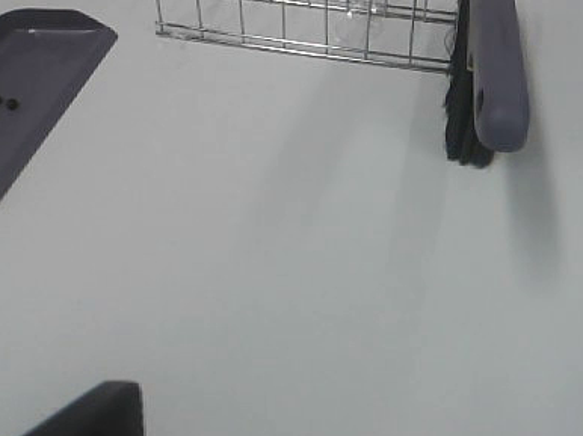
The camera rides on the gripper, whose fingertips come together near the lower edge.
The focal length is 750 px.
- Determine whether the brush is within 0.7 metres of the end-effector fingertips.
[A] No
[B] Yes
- [B]
